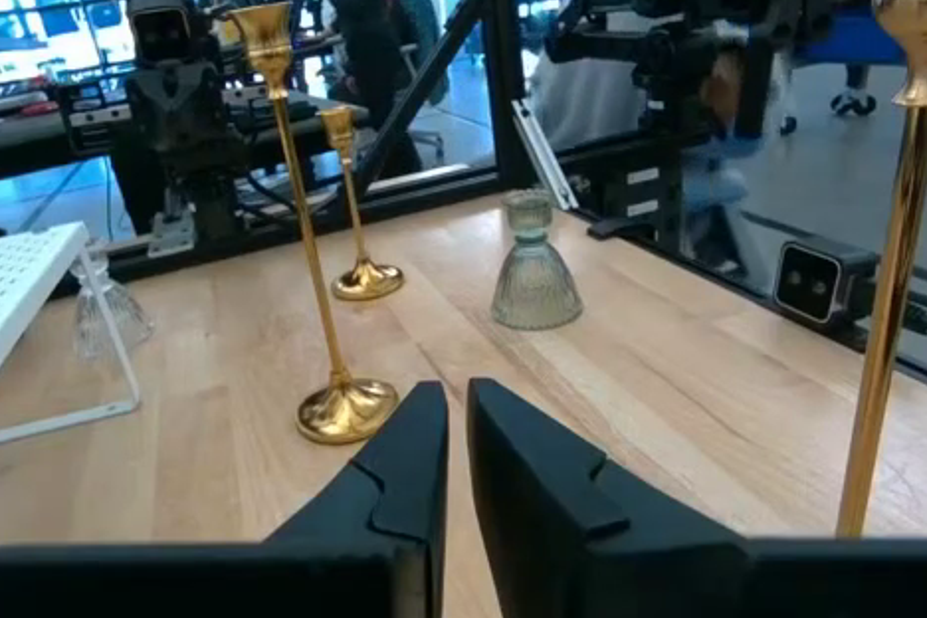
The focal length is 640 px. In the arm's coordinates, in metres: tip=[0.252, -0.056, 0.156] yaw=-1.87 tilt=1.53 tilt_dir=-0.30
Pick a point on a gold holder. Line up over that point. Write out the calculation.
Gold holder: at (341, 412)
Where the gripper would land: below the image
Gap right in the image ≈ -0.066 m
Gap up in the image ≈ 0.244 m
Image right, in the arm's axes = (cos(yaw), sin(yaw)) = (cos(-1.87), sin(-1.87)) = (-0.295, -0.956)
Image up, in the arm's axes = (-sin(yaw), cos(yaw)) = (0.956, -0.295)
Move = gap right × image right + gap up × image up = -0.066 × (-0.295, -0.956) + 0.244 × (0.956, -0.295) = (0.253, -0.009) m
Target = tip + move = (0.252, -0.056) + (0.253, -0.009) = (0.505, -0.065) m
Length of the move = √(0.253² + (-0.009)²) = 0.253 m
Already lined up (within 0.02 m)? 0.253 ≥ 0.02, so no
